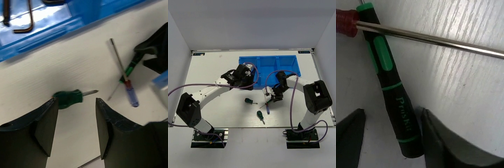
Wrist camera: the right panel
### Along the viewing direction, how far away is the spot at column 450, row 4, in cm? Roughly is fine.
13 cm.

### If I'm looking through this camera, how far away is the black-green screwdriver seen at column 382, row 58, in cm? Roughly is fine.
13 cm.

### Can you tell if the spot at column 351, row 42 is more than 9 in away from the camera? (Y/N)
N.

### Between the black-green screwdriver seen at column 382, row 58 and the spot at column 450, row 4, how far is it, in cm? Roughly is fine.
5 cm.

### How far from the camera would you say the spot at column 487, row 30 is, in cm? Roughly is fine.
14 cm.

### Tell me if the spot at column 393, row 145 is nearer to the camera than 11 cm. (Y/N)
N.

